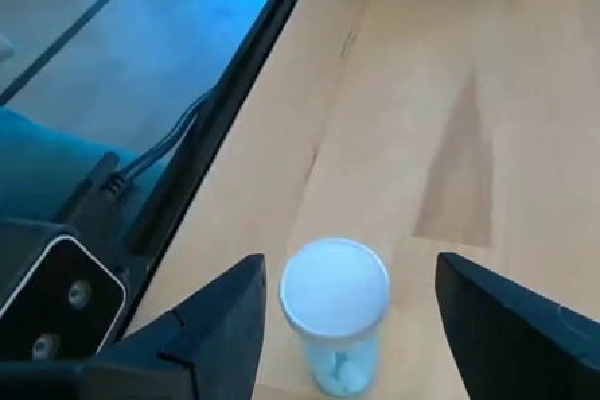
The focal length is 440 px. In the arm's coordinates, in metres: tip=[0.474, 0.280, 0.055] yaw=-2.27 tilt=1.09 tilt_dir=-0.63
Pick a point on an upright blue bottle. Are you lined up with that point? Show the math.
Upright blue bottle: at (335, 315)
Where the gripper would land if lowered vertically: (359, 268)
Gap right in the picture ≈ -0.006 m
Gap up in the picture ≈ -0.015 m
Picture right, in the arm's axes = (cos(yaw), sin(yaw)) = (cos(-2.27), sin(-2.27)) = (-0.644, -0.765)
Picture up, in the arm's axes = (-sin(yaw), cos(yaw)) = (0.765, -0.644)
Move = gap right × picture right + gap up × picture up = -0.006 × (-0.644, -0.765) + (-0.015) × (0.765, -0.644) = (-0.008, 0.014) m
New position = tip + move = (0.474, 0.280) + (-0.008, 0.014) = (0.466, 0.294) m
Length of the move = √((-0.008)² + 0.014²) = 0.016 m
Lined up (within 0.02 m)? 0.016 < 0.02, so yes
